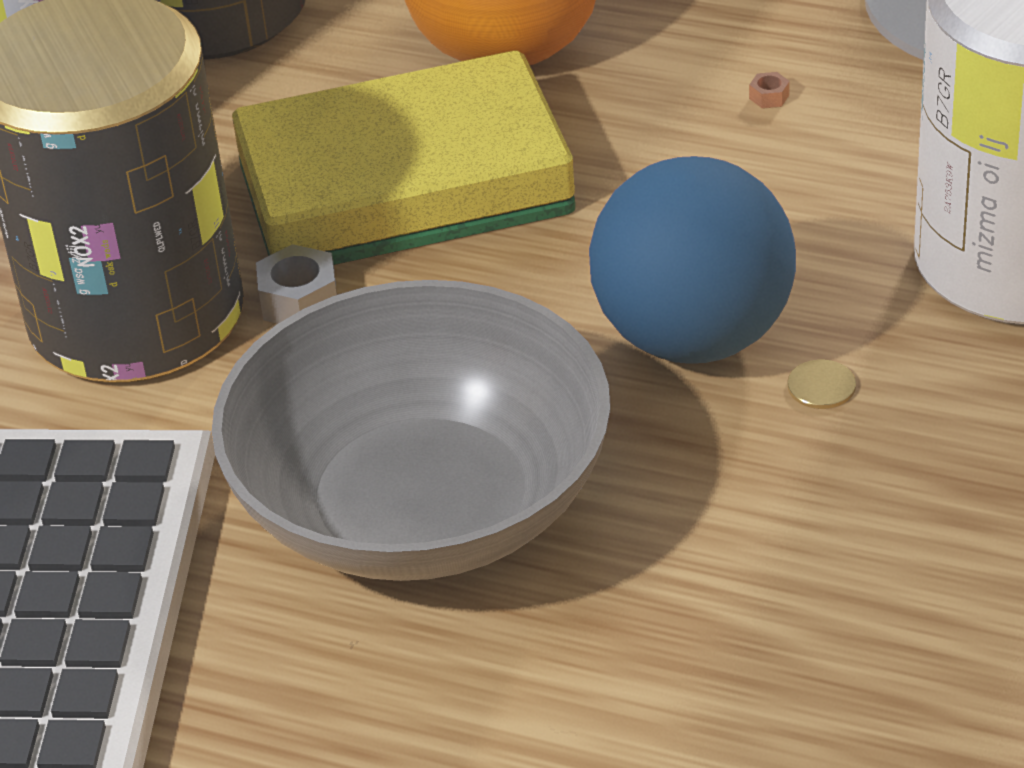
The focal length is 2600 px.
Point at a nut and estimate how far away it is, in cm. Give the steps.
Position in the image: (769, 90)
Edge pixels: (749, 90), (788, 90)
Size in pixels = 788 − 749 = 39 px
True size ≈ 1.4 cm
Distance from the camera = focal length × true size ÷ size in pixels = 2600 × 1.4 ÷ 39 = 93.3 cm
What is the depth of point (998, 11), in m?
0.792
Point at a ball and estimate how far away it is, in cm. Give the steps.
Position in the image: (692, 259)
Edge pixels: (692, 156), (692, 363)
Size in pixels = 363 − 156 = 207 px
True size ≈ 6.5 cm
Distance from the camera = focal length × true size ÷ size in pixels = 2600 × 6.5 ÷ 207 = 81.6 cm
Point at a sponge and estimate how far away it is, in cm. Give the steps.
Position in the image: (405, 159)
Edge pixels: (249, 193), (559, 130)
Size in pixels = √((559 − 249)² + (193 − 130)²) = 316 px
True size ≈ 11.0 cm
Distance from the camera = focal length × true size ÷ size in pixels = 2600 × 11.0 ÷ 316 = 90.5 cm
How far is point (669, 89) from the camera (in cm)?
96.0
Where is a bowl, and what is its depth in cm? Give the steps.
Position in the image: (412, 427)
Edge pixels: (213, 442), (607, 419)
Size in pixels = √((607 − 213)² + (442 − 419)²) = 395 px
True size ≈ 11.8 cm
Distance from the camera = focal length × true size ÷ size in pixels = 2600 × 11.8 ÷ 395 = 77.7 cm
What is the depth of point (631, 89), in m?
0.961
